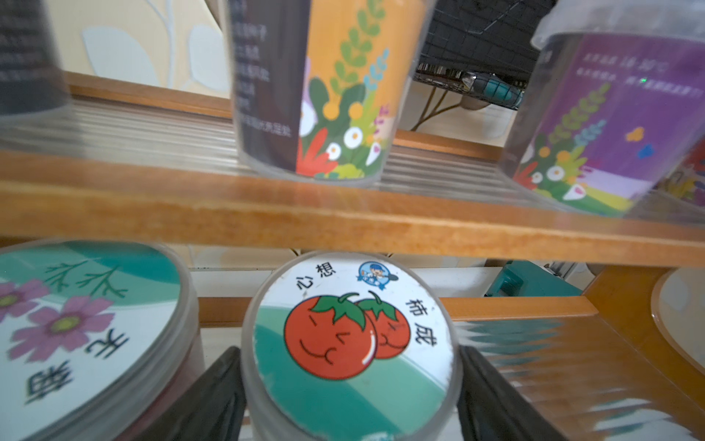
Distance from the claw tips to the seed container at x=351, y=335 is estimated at 1.5 cm.
